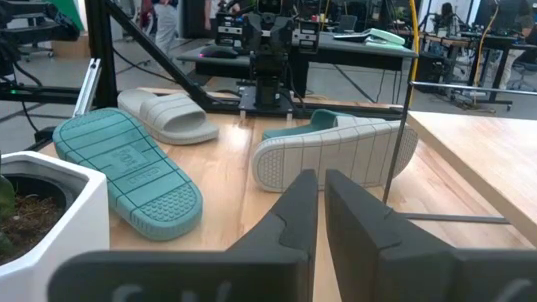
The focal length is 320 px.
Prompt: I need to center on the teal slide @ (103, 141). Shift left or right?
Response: Left

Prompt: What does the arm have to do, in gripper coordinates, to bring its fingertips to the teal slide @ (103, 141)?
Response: Left 258 millimetres / down 112 millimetres / forward 288 millimetres

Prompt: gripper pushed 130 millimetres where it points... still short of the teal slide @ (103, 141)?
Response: Yes

